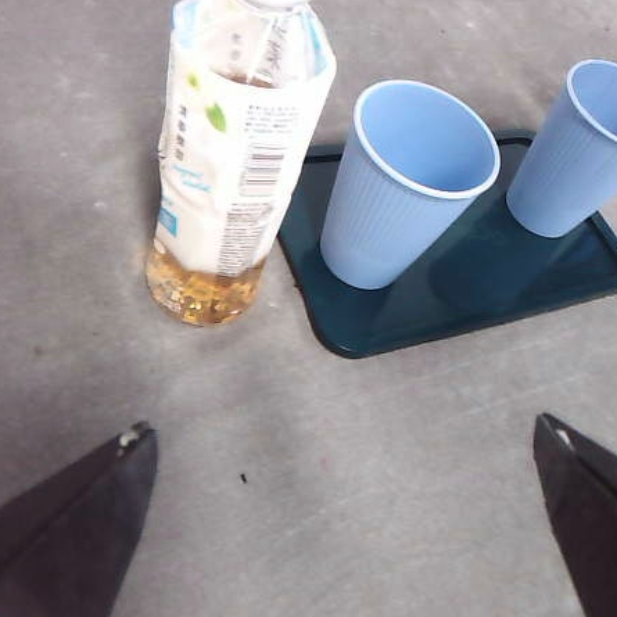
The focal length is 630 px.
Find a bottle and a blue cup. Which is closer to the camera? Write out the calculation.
Bottle: at (251, 65), depth ≈ 22.7 cm
Blue cup: at (422, 155), depth ≈ 37.8 cm
Comparison: 22.7 < 37.8
Closer: bottle
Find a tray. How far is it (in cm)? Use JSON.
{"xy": [490, 273], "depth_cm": 43.8}
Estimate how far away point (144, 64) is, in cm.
45.0
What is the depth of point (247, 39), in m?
0.222
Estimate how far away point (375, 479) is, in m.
0.337
